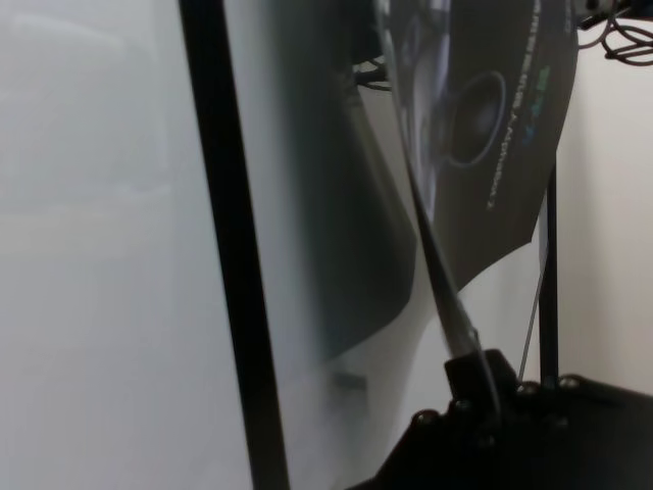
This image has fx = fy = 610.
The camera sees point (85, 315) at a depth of 7.8 inches.
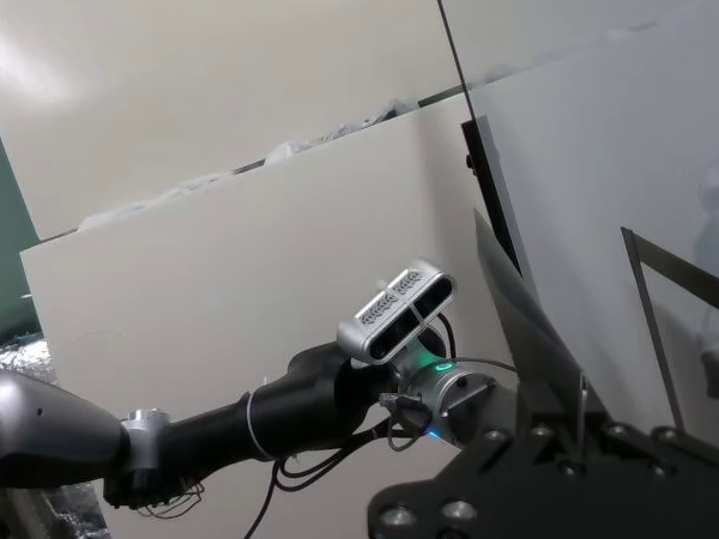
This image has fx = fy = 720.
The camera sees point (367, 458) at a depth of 41.3 inches.
